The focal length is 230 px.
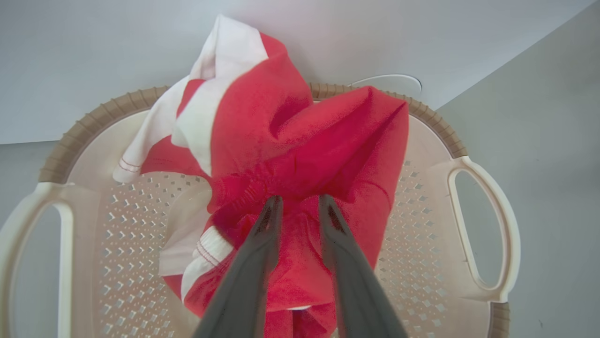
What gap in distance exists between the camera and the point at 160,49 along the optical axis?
130 millimetres

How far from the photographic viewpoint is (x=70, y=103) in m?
0.156

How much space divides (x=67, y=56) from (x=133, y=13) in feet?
0.168

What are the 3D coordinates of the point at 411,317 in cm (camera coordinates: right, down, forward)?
(10.3, 14.2, 20.5)

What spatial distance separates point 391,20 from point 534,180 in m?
0.504

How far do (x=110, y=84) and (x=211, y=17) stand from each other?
8.7 cm

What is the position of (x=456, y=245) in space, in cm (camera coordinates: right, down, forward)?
(12.4, 6.5, 17.7)

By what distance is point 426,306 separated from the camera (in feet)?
0.637

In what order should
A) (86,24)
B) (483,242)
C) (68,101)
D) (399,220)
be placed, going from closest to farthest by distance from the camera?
1. (86,24)
2. (68,101)
3. (399,220)
4. (483,242)

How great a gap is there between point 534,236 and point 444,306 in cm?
35.5

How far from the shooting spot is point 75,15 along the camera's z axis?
0.340 ft

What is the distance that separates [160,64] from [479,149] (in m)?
0.486

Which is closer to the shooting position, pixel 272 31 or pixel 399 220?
pixel 272 31

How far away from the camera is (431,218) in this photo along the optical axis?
195 mm

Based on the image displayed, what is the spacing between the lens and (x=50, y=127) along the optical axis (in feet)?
0.582

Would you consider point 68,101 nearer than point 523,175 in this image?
Yes

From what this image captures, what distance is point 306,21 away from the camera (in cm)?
13.1

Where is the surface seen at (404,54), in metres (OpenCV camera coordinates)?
(0.081, -0.083, 0.173)

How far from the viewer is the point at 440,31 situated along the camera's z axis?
15.5 cm

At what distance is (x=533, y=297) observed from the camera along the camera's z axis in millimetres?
338

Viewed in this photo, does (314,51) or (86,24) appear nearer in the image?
(86,24)

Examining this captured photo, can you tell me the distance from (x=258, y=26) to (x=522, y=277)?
51.2 centimetres

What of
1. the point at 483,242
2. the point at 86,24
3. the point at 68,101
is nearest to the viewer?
the point at 86,24
